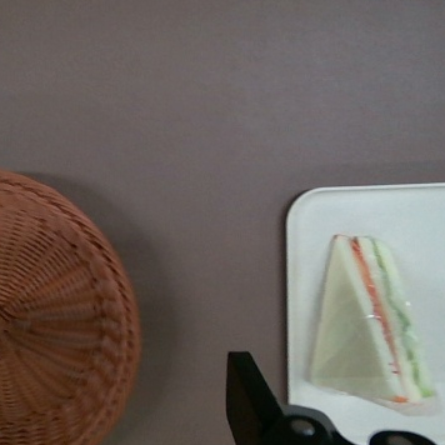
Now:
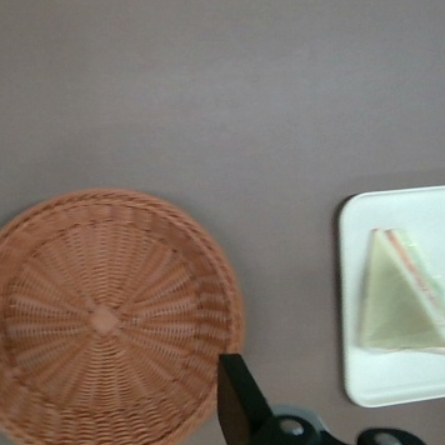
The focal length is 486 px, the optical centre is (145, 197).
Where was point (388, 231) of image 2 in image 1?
[353, 239]
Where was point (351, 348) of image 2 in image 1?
[299, 382]
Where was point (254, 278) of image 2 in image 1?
[175, 285]
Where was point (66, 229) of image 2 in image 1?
out of view
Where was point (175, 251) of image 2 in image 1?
[74, 247]
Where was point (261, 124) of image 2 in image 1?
[189, 97]
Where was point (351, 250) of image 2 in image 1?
[303, 259]
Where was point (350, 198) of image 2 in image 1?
[304, 192]
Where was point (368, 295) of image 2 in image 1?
[322, 319]
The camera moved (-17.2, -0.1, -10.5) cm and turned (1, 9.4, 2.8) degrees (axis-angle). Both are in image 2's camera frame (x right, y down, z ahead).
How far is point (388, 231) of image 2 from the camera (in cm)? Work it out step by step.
Match in image 1: (353, 239)
Lens distortion: small
Without the rotation = (353, 239) rotated by (-1, -9.4, -2.8) degrees = (266, 237)
Disparity in x = 266 - 388 = -122 px
Pixels from centre = 266 - 145 = 121 px
Depth = (focal length × move right - pixels from centre × move ahead) / disparity = (486 × (-17.2) - 121 × (-10.5)) / (-122) = (-8359.2 - (-1270.5)) / (-122) = -7088.7 / (-122) = 58.1 cm
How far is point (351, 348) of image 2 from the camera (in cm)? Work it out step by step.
Match in image 1: (299, 382)
Lens distortion: small
Without the rotation = (299, 382) rotated by (-1, -9.4, -2.8) degrees = (224, 379)
Disparity in x = 224 - 351 = -127 px
Pixels from centre = 224 - 145 = 79 px
Depth = (focal length × move right - pixels from centre × move ahead) / disparity = (486 × (-17.2) - 79 × (-10.5)) / (-127) = (-8359.2 - (-829.5)) / (-127) = -7529.7 / (-127) = 59.3 cm
